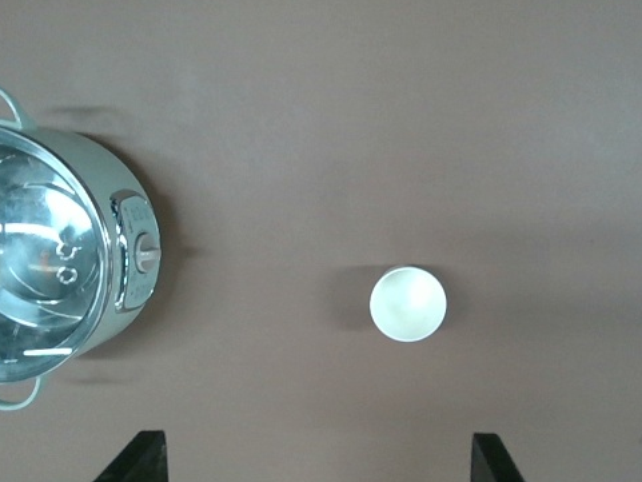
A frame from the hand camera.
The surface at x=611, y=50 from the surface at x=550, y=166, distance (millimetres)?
139 millimetres.
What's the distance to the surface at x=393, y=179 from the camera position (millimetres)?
586 millimetres.
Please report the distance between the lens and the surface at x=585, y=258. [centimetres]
58.1 centimetres.
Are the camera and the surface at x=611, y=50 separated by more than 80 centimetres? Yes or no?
No.
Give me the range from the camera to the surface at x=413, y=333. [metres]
0.523 metres.
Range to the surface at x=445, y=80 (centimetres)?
56.9 centimetres.
